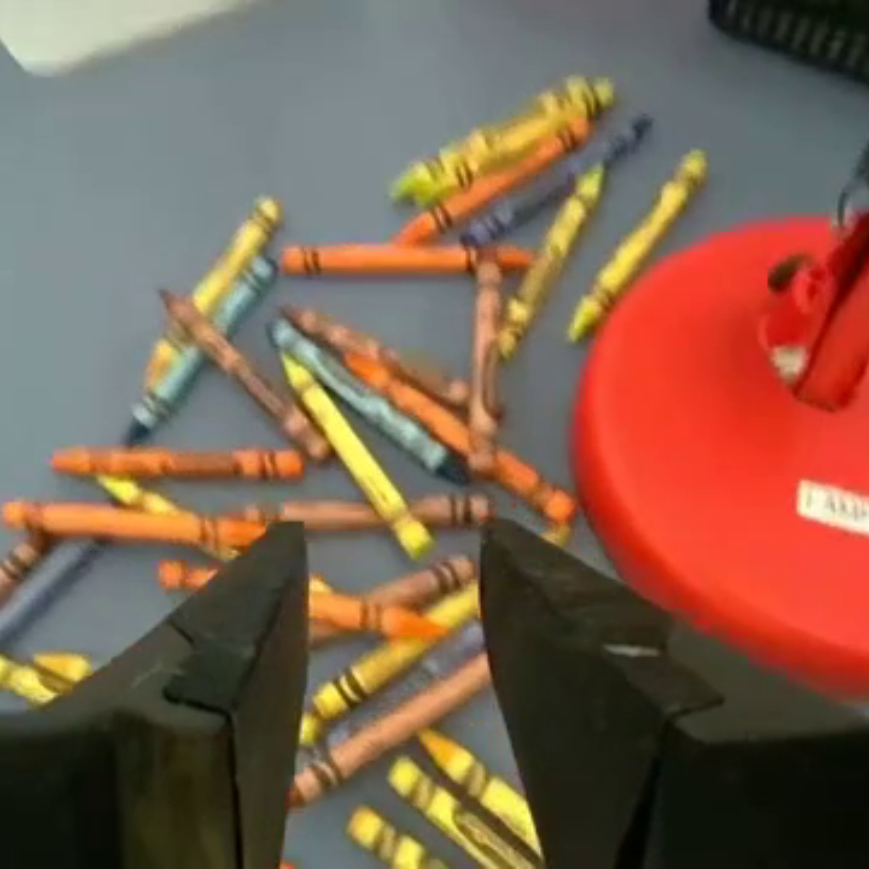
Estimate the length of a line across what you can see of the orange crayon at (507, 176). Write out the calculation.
True span ~ 9.2 cm
Opposite edges: (398, 244), (593, 123)
Span in pixels = sqrt((593 - 398)**2 + (244 - 123)**2) = 229 px
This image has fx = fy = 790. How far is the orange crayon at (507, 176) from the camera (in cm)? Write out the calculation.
Distance from the camera = focal length * true span / span in pixels = 790 * 9.2 / 229 = 31.7 cm
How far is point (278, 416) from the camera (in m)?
0.266
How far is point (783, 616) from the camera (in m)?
0.199
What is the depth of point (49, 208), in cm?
33.8
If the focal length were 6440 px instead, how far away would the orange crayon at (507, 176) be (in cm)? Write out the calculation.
Distance from the camera = focal length * true span / span in pixels = 6440 * 9.2 / 229 = 258.7 cm
